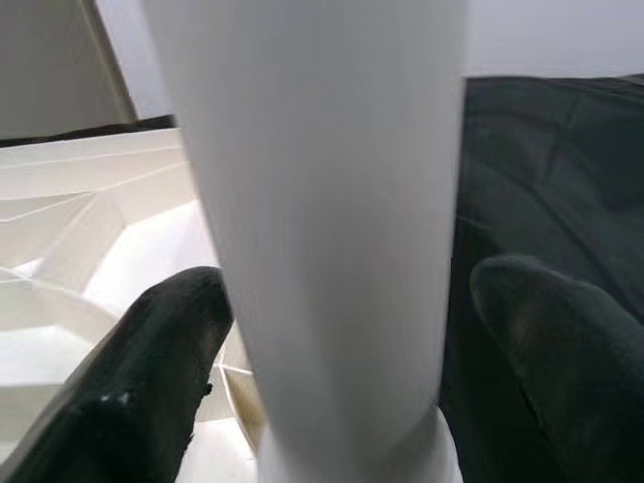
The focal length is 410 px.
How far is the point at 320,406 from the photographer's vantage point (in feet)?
0.221

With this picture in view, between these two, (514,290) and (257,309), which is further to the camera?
(514,290)

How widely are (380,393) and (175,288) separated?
0.044 metres

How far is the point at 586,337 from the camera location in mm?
66

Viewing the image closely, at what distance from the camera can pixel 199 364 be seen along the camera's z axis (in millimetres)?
74

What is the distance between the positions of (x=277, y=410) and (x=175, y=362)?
0.070 ft

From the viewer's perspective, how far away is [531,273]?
8.6 cm

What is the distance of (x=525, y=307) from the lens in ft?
0.268

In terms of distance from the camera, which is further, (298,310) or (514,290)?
(514,290)

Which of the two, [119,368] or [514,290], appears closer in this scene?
[119,368]

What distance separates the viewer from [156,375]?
0.063 metres

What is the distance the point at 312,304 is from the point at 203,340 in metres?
0.030

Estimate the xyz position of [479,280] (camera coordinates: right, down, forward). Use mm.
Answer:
(38, 11, 98)

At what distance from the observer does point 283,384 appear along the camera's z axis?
69 millimetres

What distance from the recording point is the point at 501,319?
0.287 ft

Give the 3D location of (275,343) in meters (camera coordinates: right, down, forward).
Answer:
(-0.007, 0.017, 0.064)

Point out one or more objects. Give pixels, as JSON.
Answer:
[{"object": "leg", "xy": [323, 200]}]
